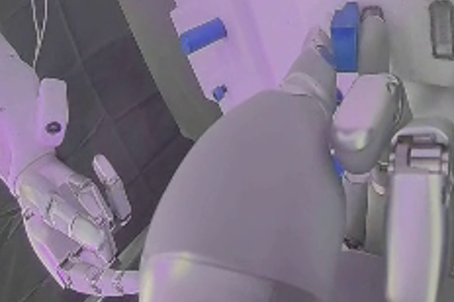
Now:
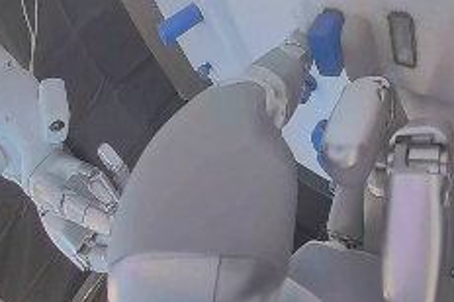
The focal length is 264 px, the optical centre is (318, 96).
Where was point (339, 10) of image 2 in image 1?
[378, 7]
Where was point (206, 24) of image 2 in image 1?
[229, 40]
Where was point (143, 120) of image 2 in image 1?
[142, 159]
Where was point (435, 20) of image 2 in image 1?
out of view
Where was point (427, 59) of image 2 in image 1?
out of view
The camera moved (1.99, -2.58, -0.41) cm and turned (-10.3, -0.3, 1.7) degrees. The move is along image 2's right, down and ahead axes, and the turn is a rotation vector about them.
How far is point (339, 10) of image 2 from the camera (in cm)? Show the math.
Match in image 1: (378, 7)
Lens distortion: too large to triangulate
Estimated depth ≈ 12.3 cm
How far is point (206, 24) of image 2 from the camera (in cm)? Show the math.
Match in image 1: (229, 40)
Lens distortion: too large to triangulate
Estimated depth ≈ 22.3 cm
